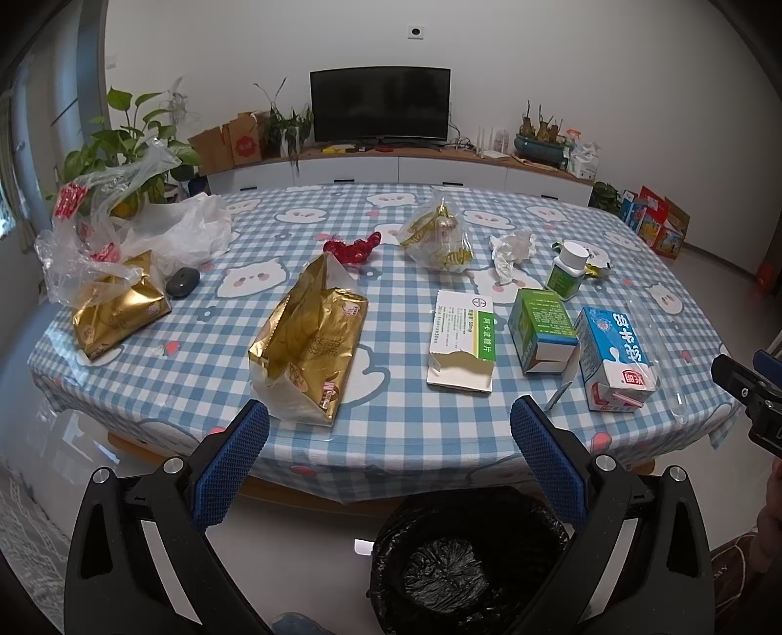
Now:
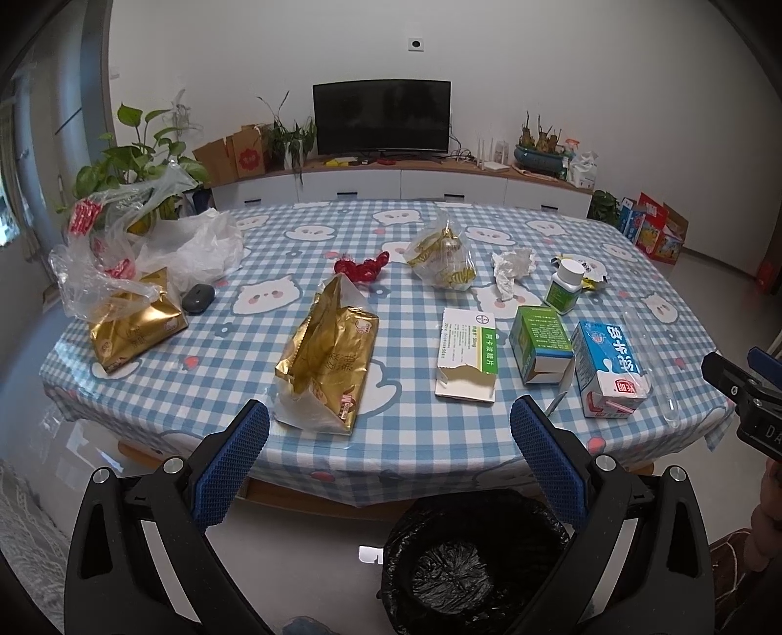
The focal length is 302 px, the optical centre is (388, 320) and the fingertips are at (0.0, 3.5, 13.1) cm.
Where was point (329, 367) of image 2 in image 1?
[312, 352]
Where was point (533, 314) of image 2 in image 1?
[535, 298]
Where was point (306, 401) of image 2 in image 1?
[281, 388]
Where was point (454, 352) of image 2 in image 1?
[448, 337]
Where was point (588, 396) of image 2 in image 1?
[593, 388]
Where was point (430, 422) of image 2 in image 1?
[420, 413]
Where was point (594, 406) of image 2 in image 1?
[600, 398]
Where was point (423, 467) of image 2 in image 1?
[412, 463]
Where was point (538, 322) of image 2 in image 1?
[540, 306]
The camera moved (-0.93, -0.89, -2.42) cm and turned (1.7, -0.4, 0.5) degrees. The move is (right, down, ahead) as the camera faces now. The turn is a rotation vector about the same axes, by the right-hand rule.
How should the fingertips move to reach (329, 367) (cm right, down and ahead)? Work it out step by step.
Match in image 1: (312, 352)
Lens distortion: too large to triangulate
Depth by eye: about 29.9 cm
Right of the camera = (x - centre x) * depth / focal length = (329 - 388) * 29.9 / 302 = -5.8 cm
Down from the camera = (y - centre y) * depth / focal length = (367 - 320) * 29.9 / 302 = 4.7 cm
Offset = (right, down, depth) - fingertips = (-5.8, 4.7, 29.9) - (0.0, 3.5, 13.1) = (-5.8, 1.2, 16.8) cm
Is that point where the fingertips would close? no
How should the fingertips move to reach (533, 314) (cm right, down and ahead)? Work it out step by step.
Match in image 1: (535, 298)
Lens distortion: small
Without the rotation = (535, 298) rotated by (-1.7, 0.4, -0.5) degrees = (537, 306)
Disparity in y = 306 - 314 = -8 px, too small to triangulate
Depth by eye: about 29.9 cm
Right of the camera: about 15.7 cm
Down from the camera: about -0.7 cm
Offset = (right, down, depth) - fingertips = (15.7, -0.7, 29.9) - (0.0, 3.5, 13.1) = (15.7, -4.2, 16.8) cm
Is that point where the fingertips would close? no
